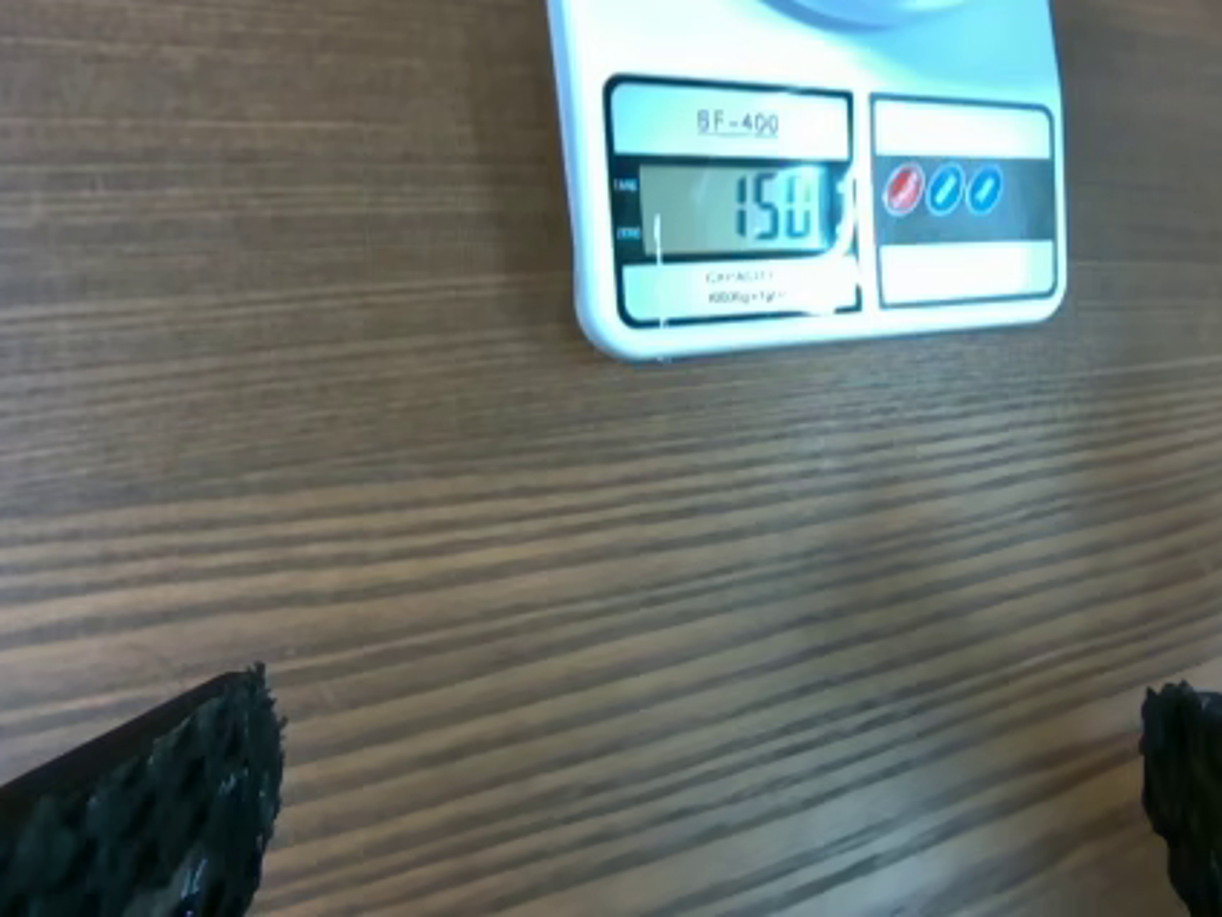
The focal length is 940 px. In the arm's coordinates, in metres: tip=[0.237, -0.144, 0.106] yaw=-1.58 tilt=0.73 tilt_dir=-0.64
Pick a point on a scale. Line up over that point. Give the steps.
Scale: at (811, 119)
Where the gripper would land: (465, 610)
Gap right in the image ~ 0.074 m
Gap up in the image ~ 0.118 m
Image right, in the arm's axes = (cos(yaw), sin(yaw)) = (cos(-1.58), sin(-1.58)) = (-0.009, -1.000)
Image up, in the arm's axes = (-sin(yaw), cos(yaw)) = (1.000, -0.009)
Move = gap right * image right + gap up * image up = 0.074 * (-0.009, -1.000) + 0.118 * (1.000, -0.009) = (0.117, -0.075) m
New position = tip + move = (0.237, -0.144) + (0.117, -0.075) = (0.354, -0.219) m
Length of the move = sqrt(0.117**2 + (-0.075)**2) = 0.139 m
Lined up already (within 0.02 m)? 0.139 >= 0.02, so no
